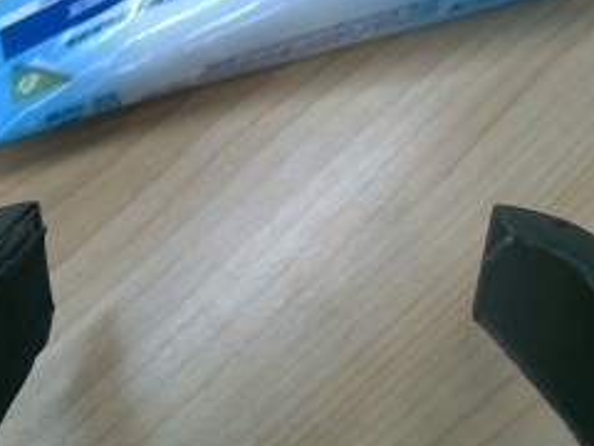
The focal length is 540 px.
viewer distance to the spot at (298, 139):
14.6cm
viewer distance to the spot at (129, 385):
11.5cm
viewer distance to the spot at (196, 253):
12.9cm
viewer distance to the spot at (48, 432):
10.9cm
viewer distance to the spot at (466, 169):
14.7cm
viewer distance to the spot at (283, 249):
13.2cm
